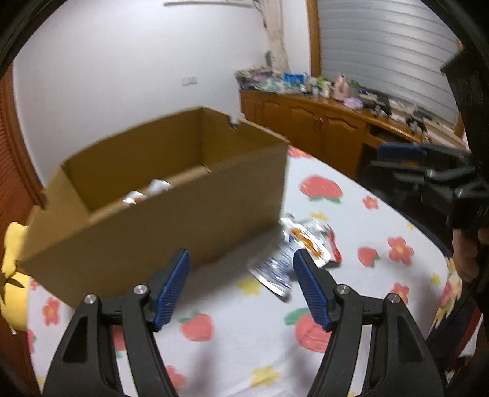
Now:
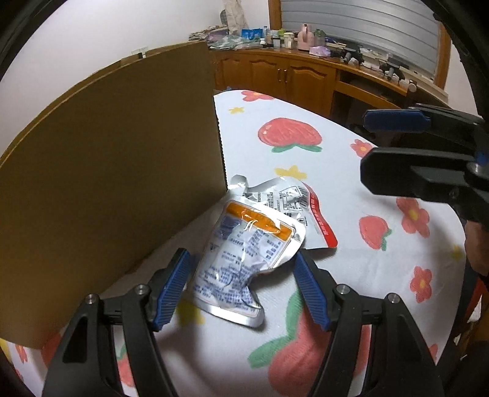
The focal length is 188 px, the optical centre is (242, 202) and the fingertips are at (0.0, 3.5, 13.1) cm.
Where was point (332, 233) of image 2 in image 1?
[339, 254]
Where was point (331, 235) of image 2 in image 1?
[338, 255]
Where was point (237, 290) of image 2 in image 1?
[281, 274]
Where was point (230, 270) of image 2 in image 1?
[282, 262]
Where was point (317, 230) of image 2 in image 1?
[330, 251]
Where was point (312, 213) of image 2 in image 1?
[329, 241]
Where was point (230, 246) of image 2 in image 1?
[286, 250]
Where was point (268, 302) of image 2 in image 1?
[295, 287]
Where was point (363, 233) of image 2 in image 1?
[359, 256]
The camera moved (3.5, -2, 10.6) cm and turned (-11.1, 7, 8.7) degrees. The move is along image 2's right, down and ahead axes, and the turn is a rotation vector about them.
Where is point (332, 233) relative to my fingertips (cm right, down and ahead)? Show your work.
Same point in image 1: (339, 254)
Lens distortion: too large to triangulate
Depth by eye ≈ 13.5 cm
Right of the camera ≈ 7.0 cm
Down from the camera ≈ 2.4 cm
Offset = (right, down, depth) − fingertips = (7.0, 2.4, 13.5) − (0.0, 3.5, 13.1) = (7.0, -1.1, 0.4) cm
Between the fingers? no
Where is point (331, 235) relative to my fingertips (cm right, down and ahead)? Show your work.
Same point in image 1: (338, 255)
Lens distortion: too large to triangulate
Depth by eye ≈ 13.3 cm
Right of the camera ≈ 6.9 cm
Down from the camera ≈ 2.6 cm
Offset = (right, down, depth) − fingertips = (6.9, 2.6, 13.3) − (0.0, 3.5, 13.1) = (6.9, -0.9, 0.2) cm
Between the fingers? no
